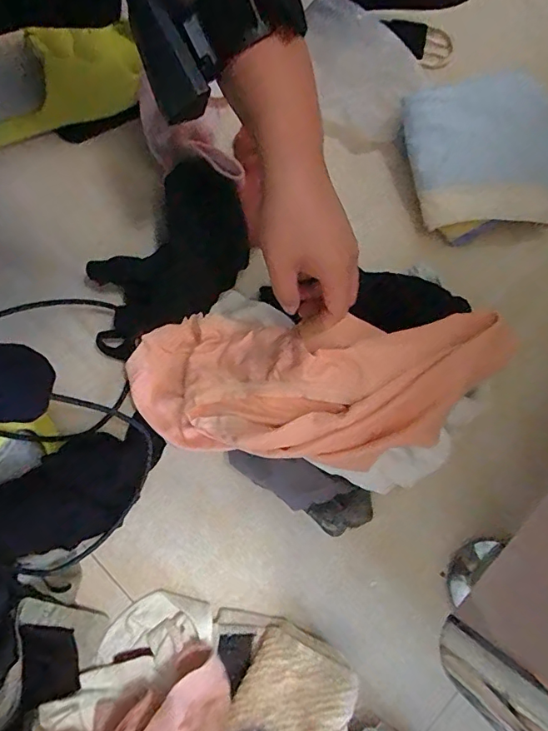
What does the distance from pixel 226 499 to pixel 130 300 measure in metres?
0.218

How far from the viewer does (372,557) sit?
437 mm

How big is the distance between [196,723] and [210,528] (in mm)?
145

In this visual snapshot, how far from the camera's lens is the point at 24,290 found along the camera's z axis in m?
0.474

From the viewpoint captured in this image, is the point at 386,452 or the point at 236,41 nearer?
the point at 236,41

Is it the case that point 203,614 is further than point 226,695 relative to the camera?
Yes

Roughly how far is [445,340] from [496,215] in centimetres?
18.6

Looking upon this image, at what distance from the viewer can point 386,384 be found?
1.232 feet

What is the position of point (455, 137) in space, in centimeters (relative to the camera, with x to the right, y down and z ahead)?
(18.6, -23.2, 48.2)

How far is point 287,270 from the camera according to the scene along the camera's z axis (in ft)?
1.081

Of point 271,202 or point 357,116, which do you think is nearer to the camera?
point 271,202

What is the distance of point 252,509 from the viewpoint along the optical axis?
17.50 inches

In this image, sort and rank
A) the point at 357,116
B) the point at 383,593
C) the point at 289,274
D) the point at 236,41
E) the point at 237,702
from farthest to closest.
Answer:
the point at 357,116 > the point at 383,593 > the point at 237,702 > the point at 289,274 > the point at 236,41

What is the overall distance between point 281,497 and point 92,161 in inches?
15.90

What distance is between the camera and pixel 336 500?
42.3 cm

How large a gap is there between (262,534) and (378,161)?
1.394 ft

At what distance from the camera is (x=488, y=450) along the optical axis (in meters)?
0.472

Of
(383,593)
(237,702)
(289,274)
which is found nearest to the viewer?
(289,274)

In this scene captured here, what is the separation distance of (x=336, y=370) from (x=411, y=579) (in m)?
0.214

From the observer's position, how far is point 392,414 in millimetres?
381

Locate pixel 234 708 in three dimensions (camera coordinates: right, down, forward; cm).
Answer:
(-3.1, 26.6, 36.7)

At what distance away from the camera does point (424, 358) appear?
1.250 feet

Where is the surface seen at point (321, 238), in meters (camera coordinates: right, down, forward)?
(0.032, -0.086, 0.321)
